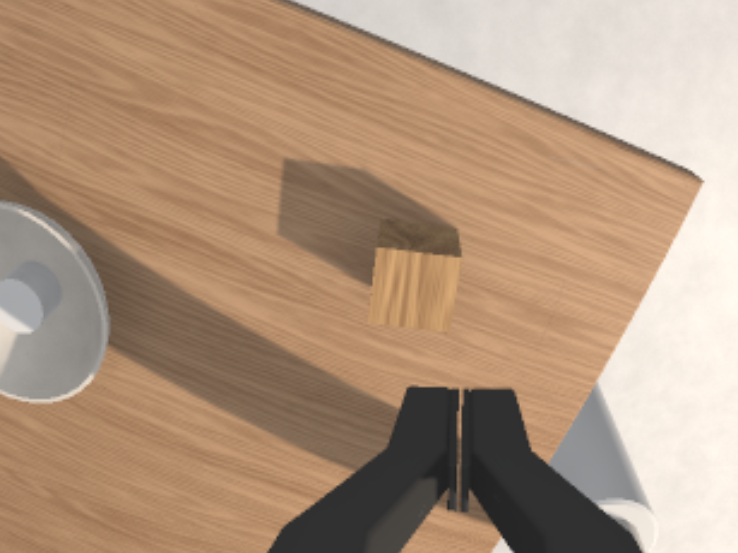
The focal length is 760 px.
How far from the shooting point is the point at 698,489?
1413mm

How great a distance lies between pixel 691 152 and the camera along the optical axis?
1131 millimetres

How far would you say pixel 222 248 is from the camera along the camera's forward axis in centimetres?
47.5

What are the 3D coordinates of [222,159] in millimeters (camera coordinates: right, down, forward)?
(-90, -69, 451)

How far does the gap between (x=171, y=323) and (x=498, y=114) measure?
0.254 metres

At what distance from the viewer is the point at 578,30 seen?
106.3 centimetres

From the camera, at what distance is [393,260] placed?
41.9cm

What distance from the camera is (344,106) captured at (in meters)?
0.433

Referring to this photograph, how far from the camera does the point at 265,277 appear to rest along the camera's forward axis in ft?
1.578

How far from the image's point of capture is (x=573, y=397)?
0.507 metres

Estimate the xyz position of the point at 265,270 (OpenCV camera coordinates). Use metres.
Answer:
(-0.066, -0.003, 0.479)
